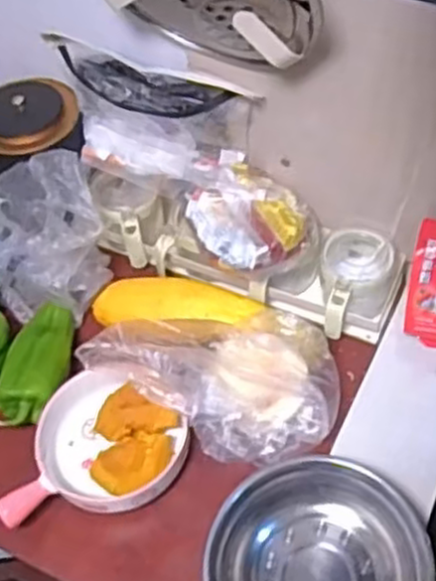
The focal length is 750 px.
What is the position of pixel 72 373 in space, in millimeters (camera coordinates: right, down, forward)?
(-157, 90, 833)

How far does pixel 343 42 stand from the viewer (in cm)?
66.8

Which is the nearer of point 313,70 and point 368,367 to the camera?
point 313,70

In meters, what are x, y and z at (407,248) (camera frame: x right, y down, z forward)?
(0.214, -0.047, 0.832)

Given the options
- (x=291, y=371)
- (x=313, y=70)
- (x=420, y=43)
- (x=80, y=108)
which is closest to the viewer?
(x=420, y=43)

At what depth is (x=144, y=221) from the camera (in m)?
0.918

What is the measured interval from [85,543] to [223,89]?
18.67 inches

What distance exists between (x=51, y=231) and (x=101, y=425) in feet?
0.701

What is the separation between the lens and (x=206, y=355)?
752mm

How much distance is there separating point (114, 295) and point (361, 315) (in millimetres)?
280

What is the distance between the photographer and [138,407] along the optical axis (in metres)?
0.785

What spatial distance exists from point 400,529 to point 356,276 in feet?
0.888

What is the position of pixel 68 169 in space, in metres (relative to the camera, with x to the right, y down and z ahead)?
(-0.165, -0.134, 0.834)

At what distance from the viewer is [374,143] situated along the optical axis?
29.77 inches

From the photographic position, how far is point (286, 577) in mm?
712

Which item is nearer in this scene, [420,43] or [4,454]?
[420,43]

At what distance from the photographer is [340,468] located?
70.7 cm

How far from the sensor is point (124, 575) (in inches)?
28.82

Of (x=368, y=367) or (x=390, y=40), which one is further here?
(x=368, y=367)

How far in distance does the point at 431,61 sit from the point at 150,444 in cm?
45.8

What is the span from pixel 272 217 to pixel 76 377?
0.270m

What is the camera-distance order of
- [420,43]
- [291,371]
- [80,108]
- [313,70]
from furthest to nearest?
[80,108]
[291,371]
[313,70]
[420,43]

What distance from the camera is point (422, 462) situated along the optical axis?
0.767 m
